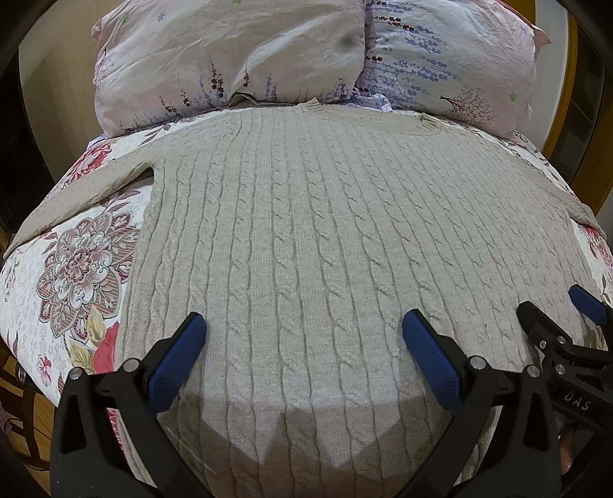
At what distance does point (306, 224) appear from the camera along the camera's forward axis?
14.0cm

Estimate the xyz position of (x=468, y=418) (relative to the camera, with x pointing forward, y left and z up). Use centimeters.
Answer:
(3.9, -4.3, -4.4)

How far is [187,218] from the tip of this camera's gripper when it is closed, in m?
0.096

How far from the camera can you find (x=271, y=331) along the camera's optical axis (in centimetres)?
10.0

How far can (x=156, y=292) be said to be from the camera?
10.6 centimetres

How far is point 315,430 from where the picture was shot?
7.3 cm

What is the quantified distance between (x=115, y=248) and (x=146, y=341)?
0.086 metres

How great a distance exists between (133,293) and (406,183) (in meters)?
0.207

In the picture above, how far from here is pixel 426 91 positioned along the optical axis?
29.4cm

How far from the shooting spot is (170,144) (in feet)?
0.744

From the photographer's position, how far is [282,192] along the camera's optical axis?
6.25 inches

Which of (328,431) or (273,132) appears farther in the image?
(273,132)

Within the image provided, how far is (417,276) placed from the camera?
118 millimetres

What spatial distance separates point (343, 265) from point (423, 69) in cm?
38.1

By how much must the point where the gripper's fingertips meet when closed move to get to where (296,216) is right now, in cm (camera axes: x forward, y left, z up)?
(1.4, 0.5, 5.7)

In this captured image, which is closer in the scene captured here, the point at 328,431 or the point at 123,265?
the point at 328,431

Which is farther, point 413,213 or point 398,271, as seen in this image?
point 413,213

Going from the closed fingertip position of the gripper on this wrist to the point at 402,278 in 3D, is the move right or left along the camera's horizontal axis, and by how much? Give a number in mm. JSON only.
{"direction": "right", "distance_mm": 52}

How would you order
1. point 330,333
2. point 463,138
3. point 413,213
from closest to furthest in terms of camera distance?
point 330,333, point 413,213, point 463,138

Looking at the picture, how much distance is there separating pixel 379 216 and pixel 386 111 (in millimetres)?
275

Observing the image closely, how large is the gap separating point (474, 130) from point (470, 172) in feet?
0.740

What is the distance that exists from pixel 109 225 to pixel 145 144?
162 millimetres

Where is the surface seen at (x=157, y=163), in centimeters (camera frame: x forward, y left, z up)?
(16.7, 12.9, 7.8)

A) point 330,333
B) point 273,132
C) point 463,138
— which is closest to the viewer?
point 330,333

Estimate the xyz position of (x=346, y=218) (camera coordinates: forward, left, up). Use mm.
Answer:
(144, -26, 21)

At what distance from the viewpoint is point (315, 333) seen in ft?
0.326

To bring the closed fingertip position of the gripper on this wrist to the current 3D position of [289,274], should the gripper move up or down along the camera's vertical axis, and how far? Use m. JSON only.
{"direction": "up", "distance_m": 0.024}
